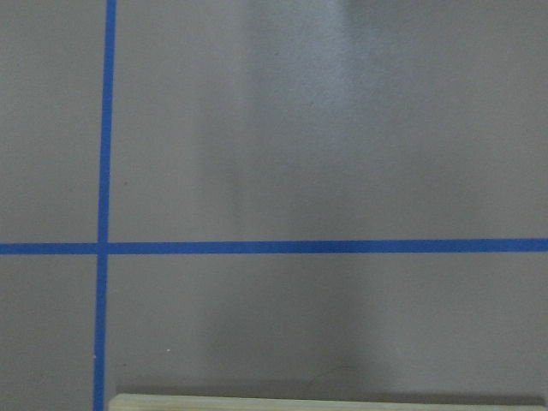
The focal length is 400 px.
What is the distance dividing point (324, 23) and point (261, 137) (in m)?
0.108

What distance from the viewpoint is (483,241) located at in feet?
0.965

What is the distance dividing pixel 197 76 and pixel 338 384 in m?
0.276

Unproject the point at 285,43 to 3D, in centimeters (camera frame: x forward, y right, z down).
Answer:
(33.2, 0.9, -13.5)

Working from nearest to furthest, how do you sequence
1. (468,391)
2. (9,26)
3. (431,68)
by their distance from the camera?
(468,391), (431,68), (9,26)

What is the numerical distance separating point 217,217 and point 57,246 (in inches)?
5.88

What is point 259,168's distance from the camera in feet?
1.072

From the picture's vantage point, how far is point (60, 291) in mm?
347

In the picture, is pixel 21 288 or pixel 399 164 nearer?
pixel 399 164

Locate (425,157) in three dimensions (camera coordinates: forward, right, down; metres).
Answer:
(0.306, 0.116, -0.036)

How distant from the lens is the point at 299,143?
32.3 centimetres

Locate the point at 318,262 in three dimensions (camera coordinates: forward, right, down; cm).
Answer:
(31.3, 3.4, 4.6)

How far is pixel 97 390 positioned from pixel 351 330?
0.220 m

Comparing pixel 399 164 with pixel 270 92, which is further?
pixel 270 92

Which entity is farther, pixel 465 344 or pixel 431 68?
pixel 431 68

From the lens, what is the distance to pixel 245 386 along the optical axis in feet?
1.030

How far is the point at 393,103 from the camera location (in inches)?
12.33

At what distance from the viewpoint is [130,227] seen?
34.1cm

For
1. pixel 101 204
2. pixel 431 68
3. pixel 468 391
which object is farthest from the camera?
pixel 101 204

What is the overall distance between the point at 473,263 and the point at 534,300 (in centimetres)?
4.8

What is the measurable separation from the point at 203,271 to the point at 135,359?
93 mm

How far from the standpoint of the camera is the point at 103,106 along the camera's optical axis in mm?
355

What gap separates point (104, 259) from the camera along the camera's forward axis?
1.125 ft
